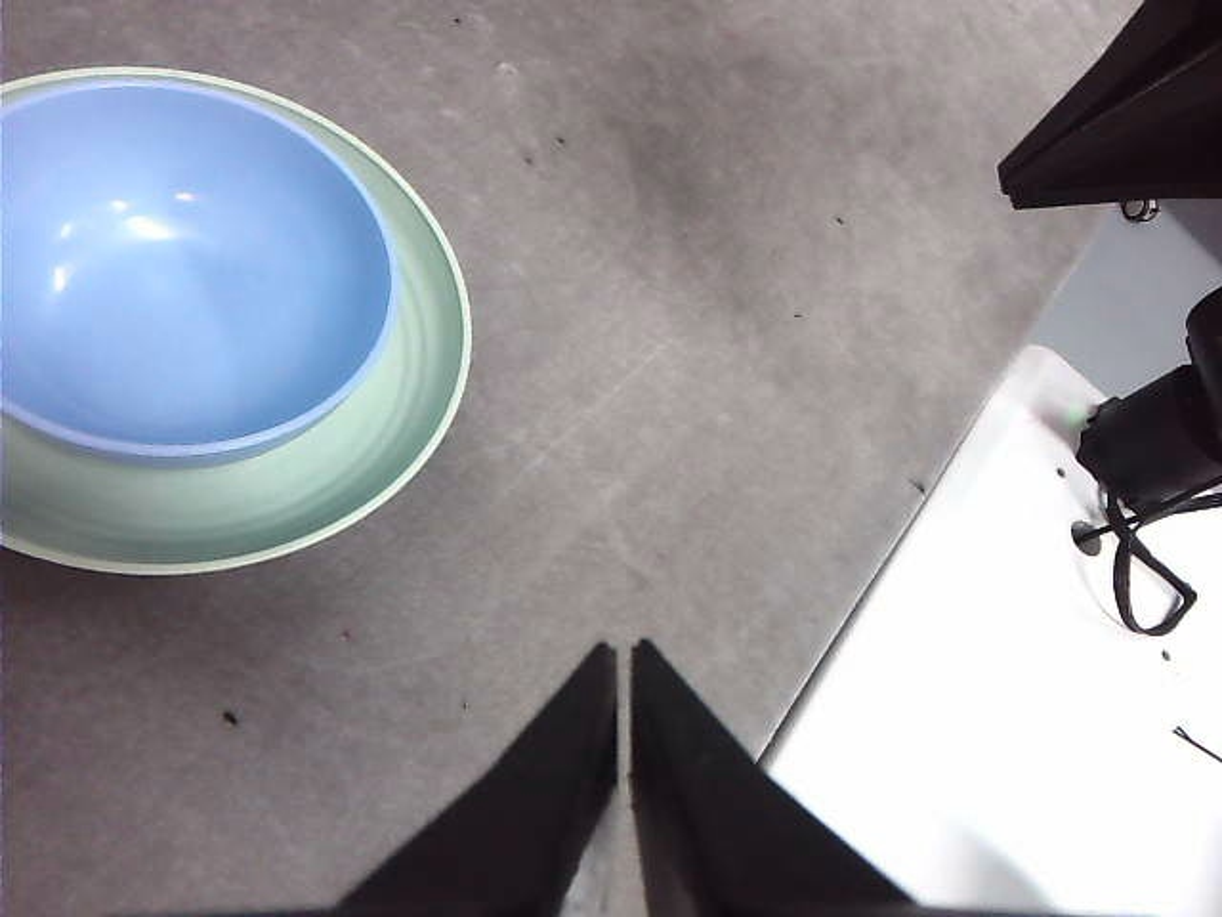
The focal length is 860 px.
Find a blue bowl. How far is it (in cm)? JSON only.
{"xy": [197, 277], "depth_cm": 29.4}
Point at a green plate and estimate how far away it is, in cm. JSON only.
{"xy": [86, 511], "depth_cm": 24.6}
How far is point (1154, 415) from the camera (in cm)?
43.8
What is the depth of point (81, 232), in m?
0.277
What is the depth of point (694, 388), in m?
0.401
